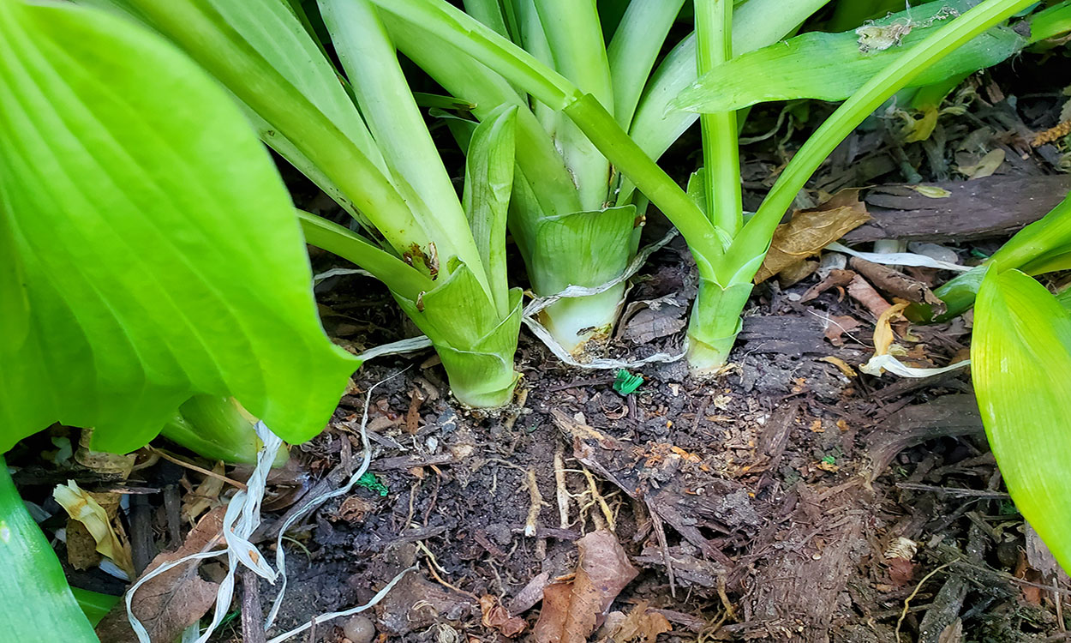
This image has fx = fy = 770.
the depth at the dried plant debris at (810, 235), in millimeters? Digits only. Answer: 383
From where this photo was taken, how far away is the plant stem at (714, 324), in millimeters? Digits only. Answer: 347
Range to the light green leaf at (492, 195), in millimeters? Digits only. Answer: 312
Can you tell how far the surface at (259, 80) is from the camera, in millimeters? Digits only. Answer: 242
Could you estimate how far the surface at (633, 94) is from the camera, in millimeters? Digits only. Answer: 344
Give me the depth of the surface at (636, 35). [millimeters] Digits only. Answer: 340
